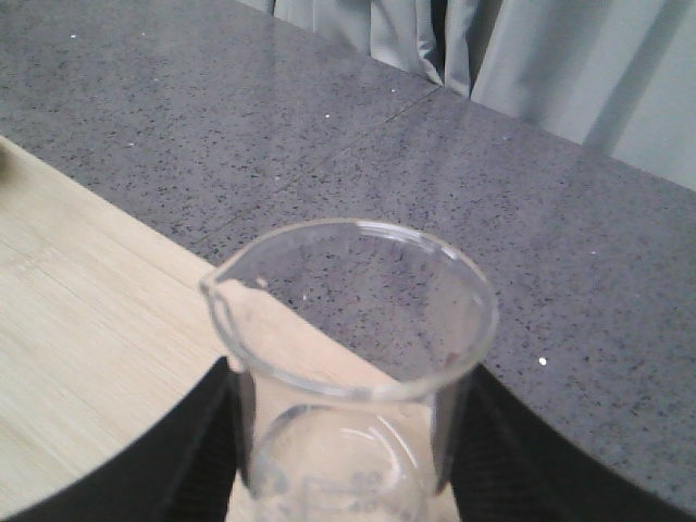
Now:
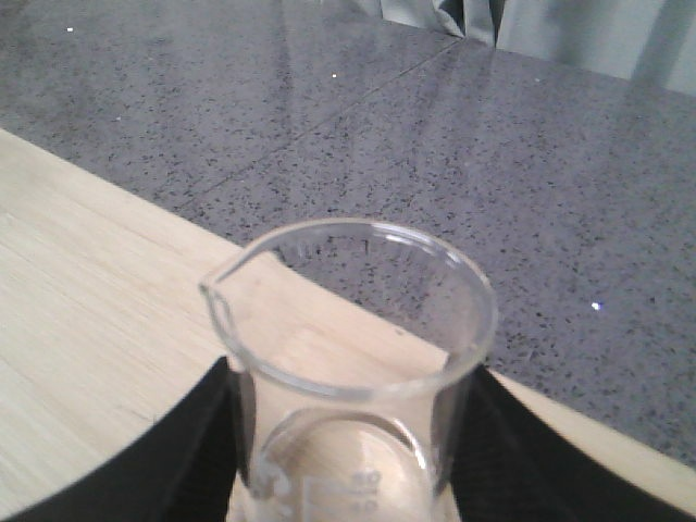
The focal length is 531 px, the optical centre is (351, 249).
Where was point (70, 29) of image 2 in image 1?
[73, 36]
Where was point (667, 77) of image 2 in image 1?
[613, 147]
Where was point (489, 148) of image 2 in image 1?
[463, 205]
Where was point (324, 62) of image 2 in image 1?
[318, 100]
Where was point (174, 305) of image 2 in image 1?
[208, 346]
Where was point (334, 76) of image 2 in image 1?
[327, 117]
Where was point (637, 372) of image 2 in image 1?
[571, 421]
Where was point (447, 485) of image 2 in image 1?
moved
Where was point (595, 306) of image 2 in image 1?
[542, 361]
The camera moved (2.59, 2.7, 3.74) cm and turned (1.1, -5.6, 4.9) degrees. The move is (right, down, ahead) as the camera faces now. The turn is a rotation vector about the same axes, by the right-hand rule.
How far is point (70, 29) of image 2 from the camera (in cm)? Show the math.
Match in image 1: (73, 36)
Lens distortion: small
With the camera's turn undone = (73, 36) rotated by (-1.1, 5.6, -4.9) degrees = (122, 78)
Parallax in x = 122 - 70 = 52 px
Pixels from centre = 122 - 351 = -229 px
Depth = (focal length * move right - pixels from centre * move ahead) / parallax = (531 * 2.59 - (-229) * 3.74) / 52 = (1375.29 - (-856.46)) / 52 = 2231.75 / 52 = 42.9 cm
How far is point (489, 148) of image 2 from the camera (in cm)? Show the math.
Match in image 1: (463, 205)
Lens distortion: small
With the camera's turn undone = (463, 205) rotated by (-1.1, 5.6, -4.9) degrees = (514, 202)
Parallax in y = 202 - 148 = 54 px
Pixels from centre = 202 - 249 = -47 px
Depth = (focal length * move down - pixels from centre * move ahead) / parallax = (531 * 2.7 - (-47) * 3.74) / 54 = (1433.7 - (-175.78)) / 54 = 1609.48 / 54 = 29.8 cm
